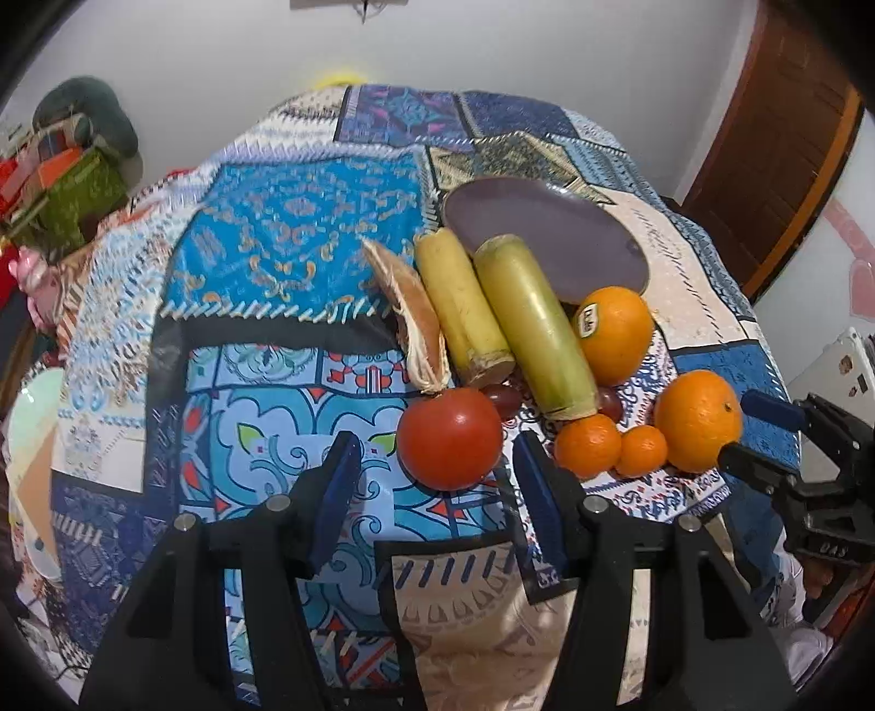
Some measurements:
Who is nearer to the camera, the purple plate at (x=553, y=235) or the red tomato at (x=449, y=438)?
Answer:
the red tomato
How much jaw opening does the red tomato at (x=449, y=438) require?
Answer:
around 49 mm
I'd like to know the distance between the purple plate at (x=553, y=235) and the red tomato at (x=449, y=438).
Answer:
around 234 mm
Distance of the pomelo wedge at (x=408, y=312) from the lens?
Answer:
around 171 mm
